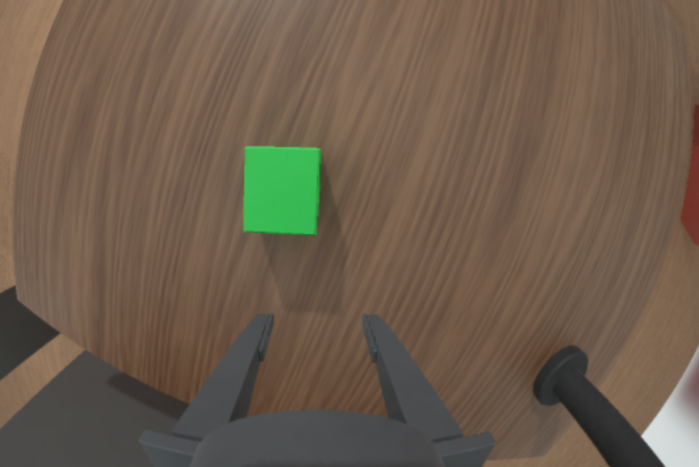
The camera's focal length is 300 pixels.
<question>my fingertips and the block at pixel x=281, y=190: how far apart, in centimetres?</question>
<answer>8.7</answer>
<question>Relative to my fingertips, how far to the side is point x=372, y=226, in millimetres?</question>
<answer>right by 45</answer>
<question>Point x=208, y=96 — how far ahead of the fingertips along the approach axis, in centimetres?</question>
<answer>9.0</answer>
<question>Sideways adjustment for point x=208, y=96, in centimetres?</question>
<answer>left by 9.3</answer>
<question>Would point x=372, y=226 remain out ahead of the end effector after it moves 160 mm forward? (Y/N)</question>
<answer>N</answer>
